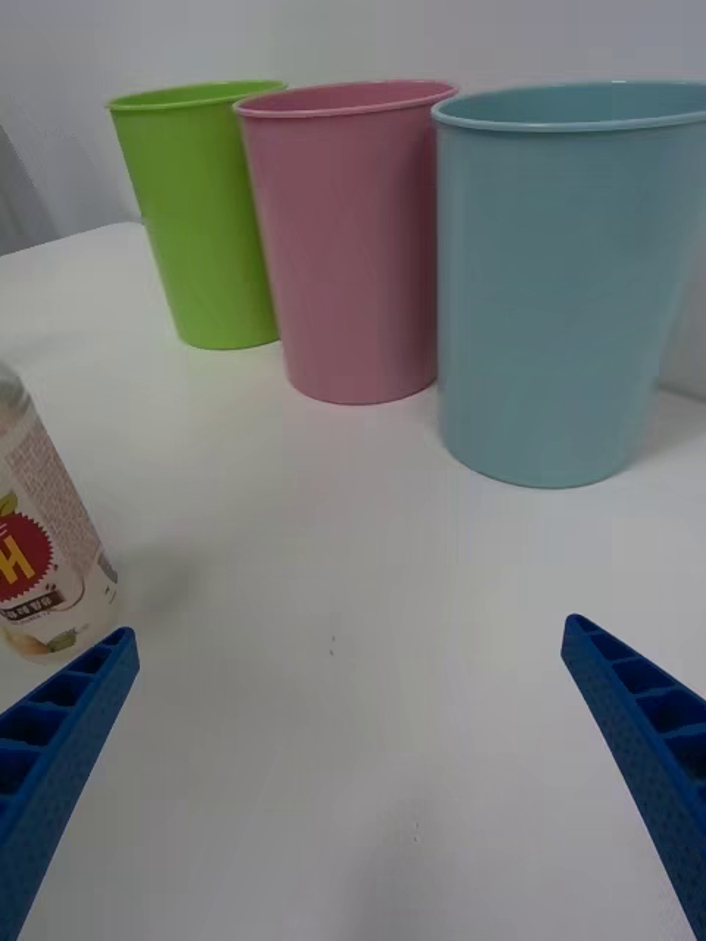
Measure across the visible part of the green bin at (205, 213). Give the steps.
Physical size ≈ 25.8 cm
Edge pixels: (195, 84), (195, 346)
Size in pixels = 346 − 84 = 262 px
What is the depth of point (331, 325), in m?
0.458
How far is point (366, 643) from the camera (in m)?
0.313
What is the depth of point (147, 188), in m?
0.521
